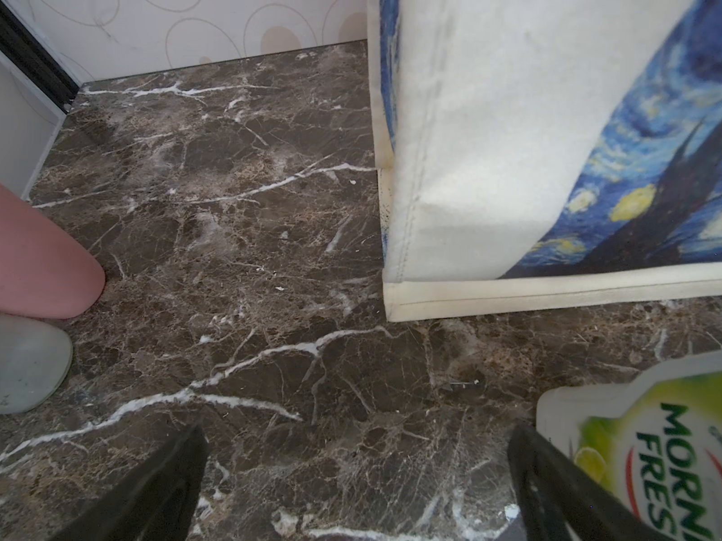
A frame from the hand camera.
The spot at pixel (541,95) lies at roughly 3.2 inches from the camera.
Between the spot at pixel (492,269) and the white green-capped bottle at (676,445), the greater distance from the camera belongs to the spot at pixel (492,269).
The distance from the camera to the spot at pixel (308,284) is 10.0 inches.
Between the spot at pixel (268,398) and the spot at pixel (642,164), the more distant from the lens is the spot at pixel (268,398).
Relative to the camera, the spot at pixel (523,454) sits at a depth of 3.5 inches.
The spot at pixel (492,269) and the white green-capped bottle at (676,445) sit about 3.5 inches from each other.
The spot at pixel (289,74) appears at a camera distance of 14.8 inches.
